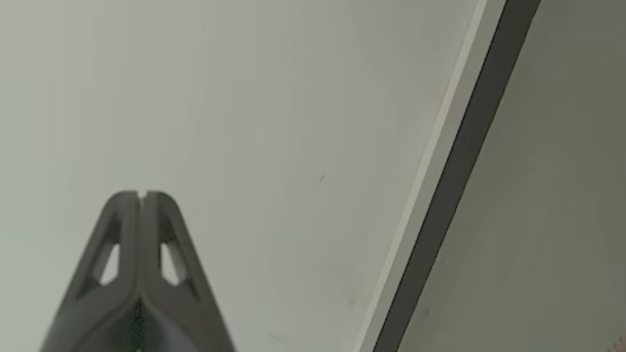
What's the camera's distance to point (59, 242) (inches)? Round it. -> The camera is 28 in from point (59, 242).
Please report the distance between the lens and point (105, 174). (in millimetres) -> The camera is 675 mm from point (105, 174).
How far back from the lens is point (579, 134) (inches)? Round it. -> I'd estimate 27 in.
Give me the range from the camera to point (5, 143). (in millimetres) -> Maybe 612 mm.
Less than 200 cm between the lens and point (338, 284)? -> yes
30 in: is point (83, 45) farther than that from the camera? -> no
